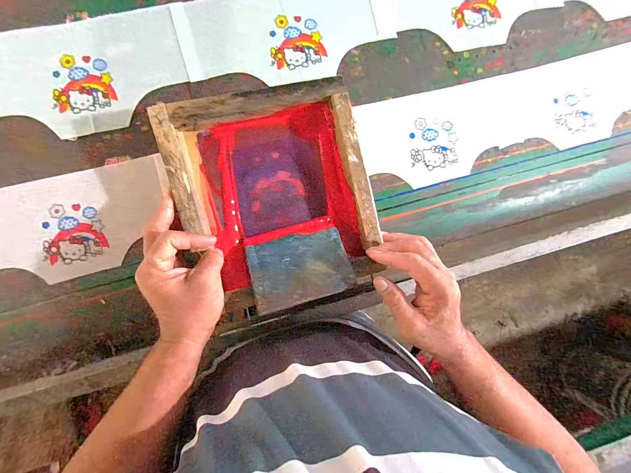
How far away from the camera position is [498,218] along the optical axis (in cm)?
46.8

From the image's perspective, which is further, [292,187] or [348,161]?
[292,187]

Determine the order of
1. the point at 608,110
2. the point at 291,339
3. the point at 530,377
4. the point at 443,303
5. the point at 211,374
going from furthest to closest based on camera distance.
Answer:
the point at 530,377 > the point at 608,110 > the point at 291,339 > the point at 211,374 > the point at 443,303

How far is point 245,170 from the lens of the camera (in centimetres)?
40.0

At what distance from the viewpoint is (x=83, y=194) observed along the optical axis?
1.299 feet

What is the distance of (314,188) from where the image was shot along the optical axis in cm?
41.5

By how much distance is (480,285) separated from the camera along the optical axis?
1.41m

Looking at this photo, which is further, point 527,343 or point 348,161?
point 527,343

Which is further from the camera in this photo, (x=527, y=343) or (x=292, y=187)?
(x=527, y=343)

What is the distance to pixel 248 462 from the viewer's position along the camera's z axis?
0.787ft

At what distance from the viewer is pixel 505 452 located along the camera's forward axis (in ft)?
0.90

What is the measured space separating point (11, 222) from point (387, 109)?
0.53 m

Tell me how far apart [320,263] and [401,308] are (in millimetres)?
111

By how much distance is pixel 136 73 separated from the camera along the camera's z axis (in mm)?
404

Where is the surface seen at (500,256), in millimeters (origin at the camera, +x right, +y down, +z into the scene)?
(295, 32, 470)

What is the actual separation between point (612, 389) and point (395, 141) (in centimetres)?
168.1

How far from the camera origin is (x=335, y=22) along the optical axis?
0.43m

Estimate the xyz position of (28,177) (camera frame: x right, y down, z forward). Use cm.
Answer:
(-38.3, -7.9, 39.4)

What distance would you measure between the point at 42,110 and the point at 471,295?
1.57 m

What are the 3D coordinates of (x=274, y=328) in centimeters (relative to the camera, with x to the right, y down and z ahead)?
(-5.6, 12.5, 40.3)

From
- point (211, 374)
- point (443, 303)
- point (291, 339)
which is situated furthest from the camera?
point (291, 339)

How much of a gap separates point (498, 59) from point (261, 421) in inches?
23.06

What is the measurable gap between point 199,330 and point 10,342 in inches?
11.18
